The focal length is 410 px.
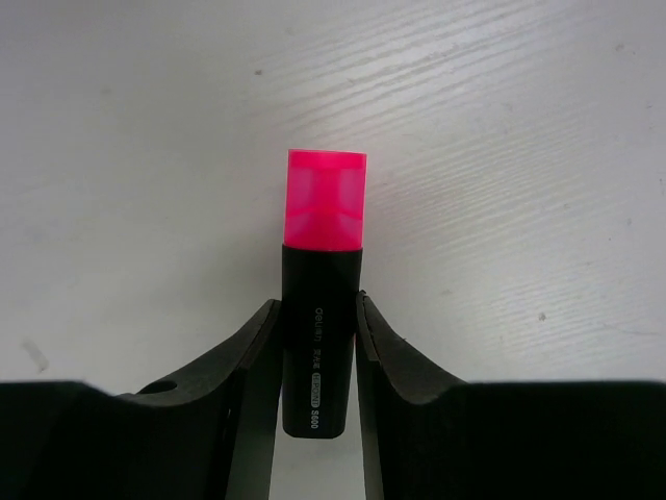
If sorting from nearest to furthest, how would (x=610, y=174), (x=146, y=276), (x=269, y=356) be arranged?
1. (x=269, y=356)
2. (x=610, y=174)
3. (x=146, y=276)

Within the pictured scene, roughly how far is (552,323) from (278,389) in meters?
0.14

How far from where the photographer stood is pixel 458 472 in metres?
0.03

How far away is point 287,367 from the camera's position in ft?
0.48

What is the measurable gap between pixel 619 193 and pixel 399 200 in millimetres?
96

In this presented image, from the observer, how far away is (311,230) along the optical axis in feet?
0.44

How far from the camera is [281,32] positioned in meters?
0.17

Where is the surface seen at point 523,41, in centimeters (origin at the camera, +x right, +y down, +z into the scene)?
(7.7, -8.6, 16.6)

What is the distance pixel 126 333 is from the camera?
0.20 m

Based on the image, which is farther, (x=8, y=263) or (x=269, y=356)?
(x=8, y=263)

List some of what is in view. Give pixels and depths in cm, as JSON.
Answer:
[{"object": "black highlighter", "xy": [322, 344], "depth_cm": 14.2}, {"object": "pink cap", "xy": [326, 199], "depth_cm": 13.2}]

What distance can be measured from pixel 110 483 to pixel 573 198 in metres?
0.19

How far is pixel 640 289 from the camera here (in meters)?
0.19

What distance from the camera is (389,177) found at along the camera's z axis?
0.592ft

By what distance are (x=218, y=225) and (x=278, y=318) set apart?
0.08 meters

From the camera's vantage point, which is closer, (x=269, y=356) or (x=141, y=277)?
(x=269, y=356)

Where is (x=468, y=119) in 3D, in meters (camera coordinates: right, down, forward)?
(0.057, -0.057, 0.173)

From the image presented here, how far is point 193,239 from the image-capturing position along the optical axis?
0.19m
